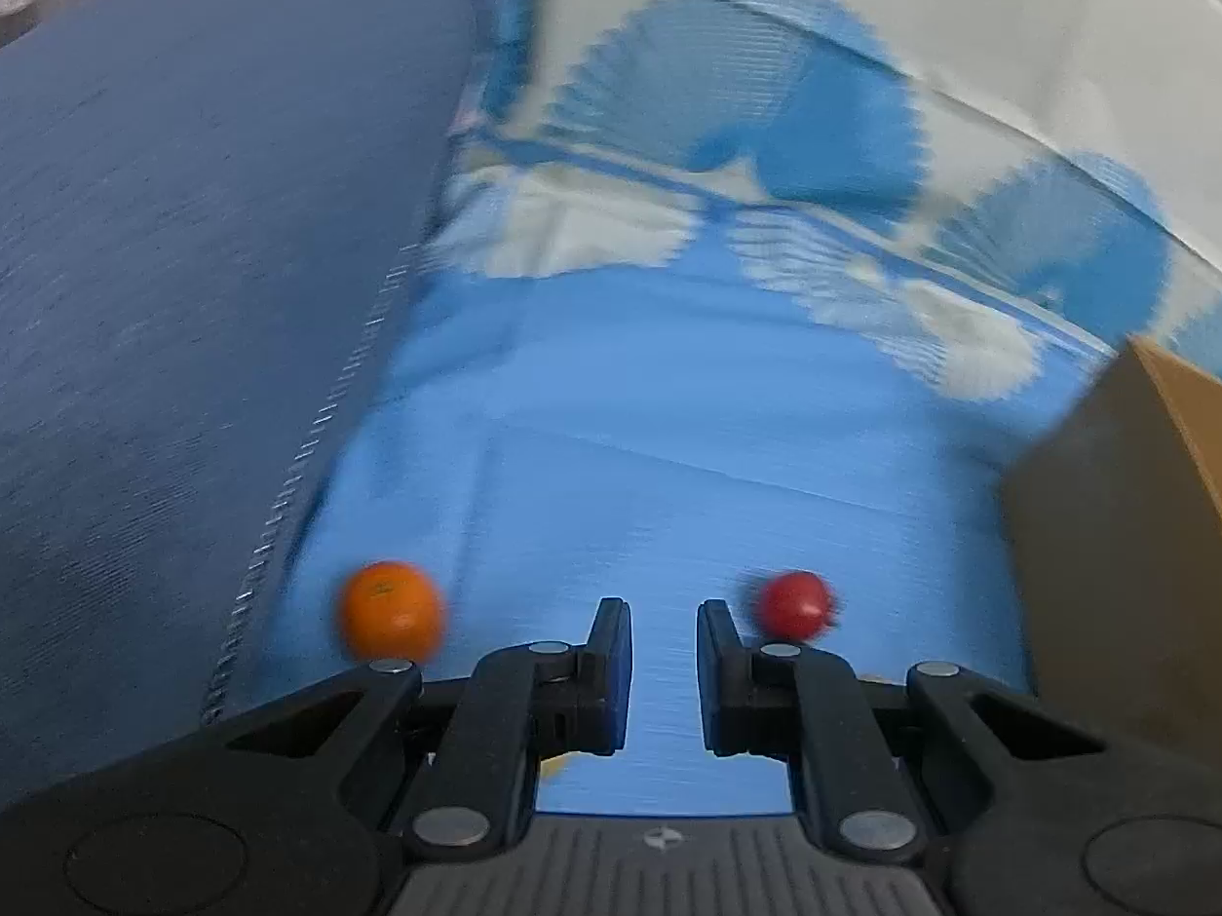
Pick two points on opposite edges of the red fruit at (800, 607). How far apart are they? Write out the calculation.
True span ≈ 3.7 cm
Opposite edges: (751, 607), (837, 607)
Apparent span = 837 - 751 = 86 px
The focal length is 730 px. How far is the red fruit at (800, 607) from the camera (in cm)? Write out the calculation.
Depth = focal length · true span / apparent span = 730 · 3.7 / 86 = 31.4 cm
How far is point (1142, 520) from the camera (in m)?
0.296
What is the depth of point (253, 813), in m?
0.055
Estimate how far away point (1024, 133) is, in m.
0.475
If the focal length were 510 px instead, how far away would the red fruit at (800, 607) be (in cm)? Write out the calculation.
Depth = focal length · true span / apparent span = 510 · 3.7 / 86 = 21.9 cm
